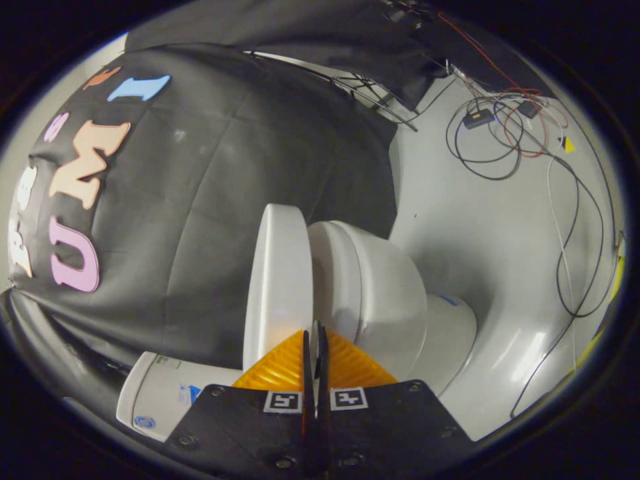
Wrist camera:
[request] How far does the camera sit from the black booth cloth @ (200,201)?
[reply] About 59.3 cm
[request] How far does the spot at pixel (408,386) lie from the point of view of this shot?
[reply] About 6.3 cm
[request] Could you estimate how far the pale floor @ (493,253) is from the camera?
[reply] About 40.4 cm
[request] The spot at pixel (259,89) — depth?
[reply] About 59.3 cm
